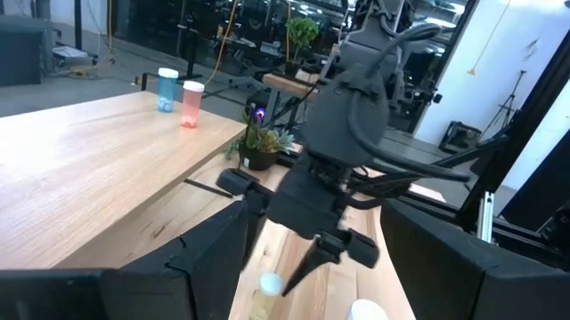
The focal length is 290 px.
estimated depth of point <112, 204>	0.229 meters.
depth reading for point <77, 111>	0.360 meters.
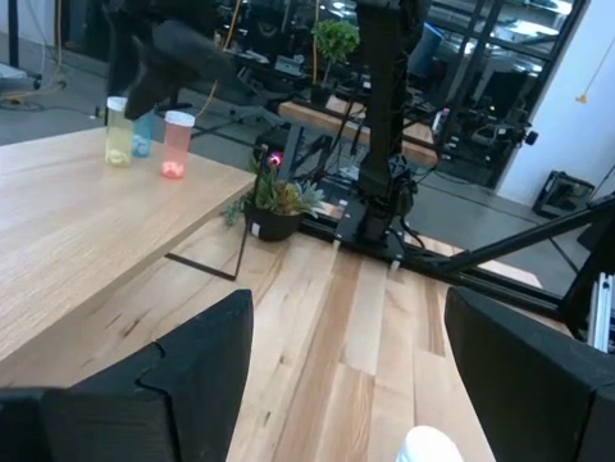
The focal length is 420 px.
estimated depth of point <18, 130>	2.783 meters.
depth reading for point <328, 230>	0.736 meters.
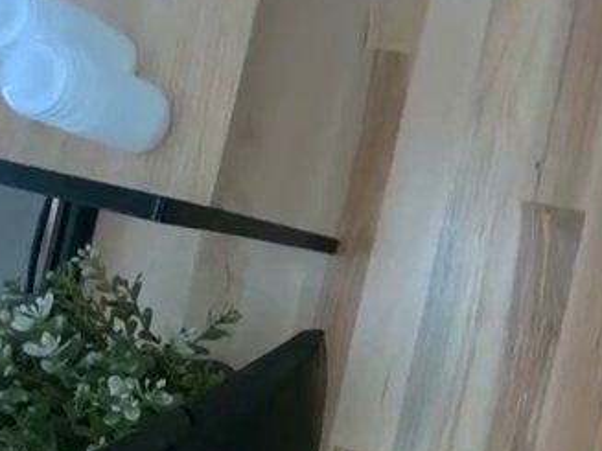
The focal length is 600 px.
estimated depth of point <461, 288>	0.367 meters.
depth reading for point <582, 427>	0.324 meters.
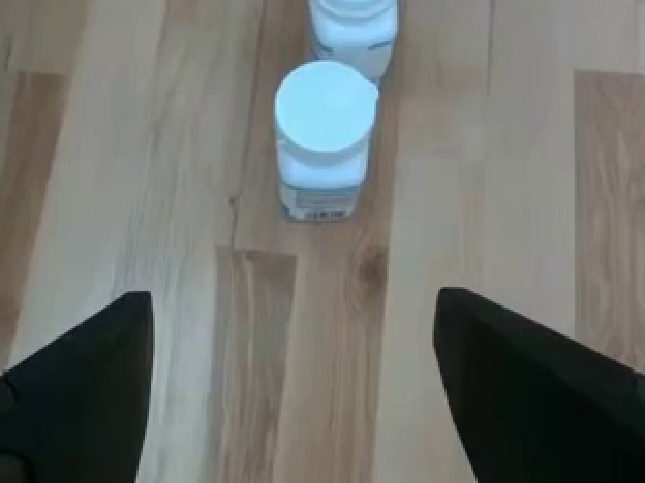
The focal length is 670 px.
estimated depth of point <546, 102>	0.354 meters.
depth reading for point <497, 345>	0.090 meters.
